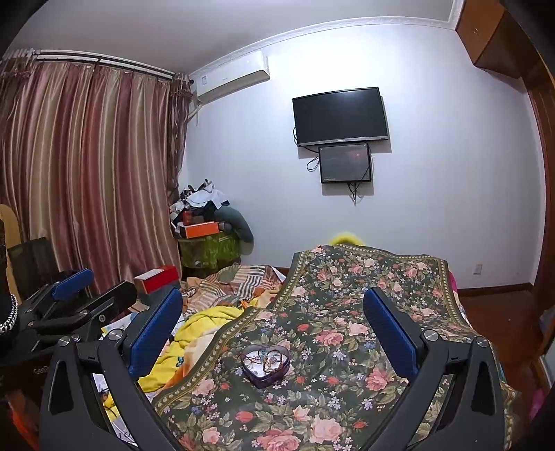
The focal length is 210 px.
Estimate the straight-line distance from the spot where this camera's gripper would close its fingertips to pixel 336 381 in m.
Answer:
0.350

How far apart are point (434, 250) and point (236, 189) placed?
1875 mm

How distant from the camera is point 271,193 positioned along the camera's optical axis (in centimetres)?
189.4

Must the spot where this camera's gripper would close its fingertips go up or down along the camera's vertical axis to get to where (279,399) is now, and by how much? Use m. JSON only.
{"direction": "down", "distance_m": 0.273}

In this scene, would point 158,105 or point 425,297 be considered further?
point 158,105

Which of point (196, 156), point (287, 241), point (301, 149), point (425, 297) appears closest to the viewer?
point (425, 297)

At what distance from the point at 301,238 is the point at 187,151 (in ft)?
5.373

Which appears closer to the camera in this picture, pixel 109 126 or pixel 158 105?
pixel 109 126

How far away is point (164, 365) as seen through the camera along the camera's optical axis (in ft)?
1.528

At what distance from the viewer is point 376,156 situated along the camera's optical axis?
4.696 ft

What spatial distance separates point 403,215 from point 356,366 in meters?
1.425

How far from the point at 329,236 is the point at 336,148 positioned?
2.350 ft

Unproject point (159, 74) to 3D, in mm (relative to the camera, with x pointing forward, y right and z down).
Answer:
(1704, -1255, -1749)

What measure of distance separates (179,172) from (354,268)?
6.871ft

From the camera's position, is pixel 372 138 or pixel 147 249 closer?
pixel 372 138

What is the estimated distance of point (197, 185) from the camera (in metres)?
2.261

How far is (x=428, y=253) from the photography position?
4.474ft

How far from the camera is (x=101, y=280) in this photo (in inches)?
50.97

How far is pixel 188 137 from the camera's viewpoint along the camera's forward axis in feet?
7.308

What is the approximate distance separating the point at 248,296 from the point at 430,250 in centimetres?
142.6

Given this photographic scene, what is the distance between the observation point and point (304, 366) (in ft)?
1.241

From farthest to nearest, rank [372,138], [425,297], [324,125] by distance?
[324,125]
[372,138]
[425,297]

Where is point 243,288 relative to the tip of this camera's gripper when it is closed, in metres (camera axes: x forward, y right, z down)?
(1.076, -0.158, 0.304)

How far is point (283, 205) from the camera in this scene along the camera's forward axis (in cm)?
187.0

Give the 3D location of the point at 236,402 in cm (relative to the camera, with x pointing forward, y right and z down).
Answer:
(28.4, -6.1, 30.8)

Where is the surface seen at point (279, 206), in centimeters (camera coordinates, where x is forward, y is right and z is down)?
(188.5, 8.1, -19.7)

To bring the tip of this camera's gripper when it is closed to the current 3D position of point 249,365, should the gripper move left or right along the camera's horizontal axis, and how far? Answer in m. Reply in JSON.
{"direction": "left", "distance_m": 0.044}
